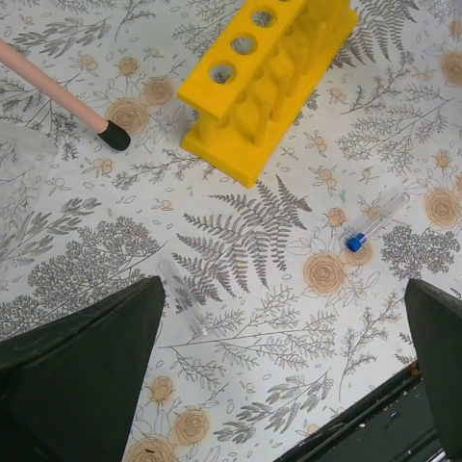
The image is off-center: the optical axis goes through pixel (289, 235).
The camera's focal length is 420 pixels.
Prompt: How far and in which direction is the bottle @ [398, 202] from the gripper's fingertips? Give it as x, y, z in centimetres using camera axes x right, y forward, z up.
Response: [11.4, 27.0, 5.2]

